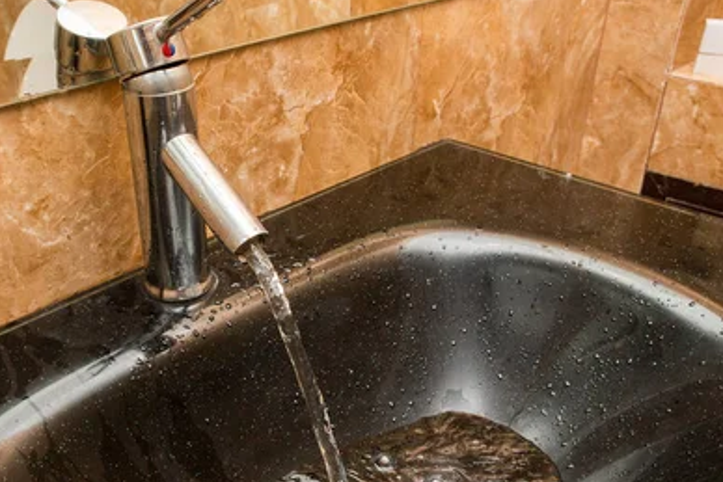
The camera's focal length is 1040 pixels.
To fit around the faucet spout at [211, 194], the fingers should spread 24mm.
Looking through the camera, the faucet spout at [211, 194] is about 617mm away.
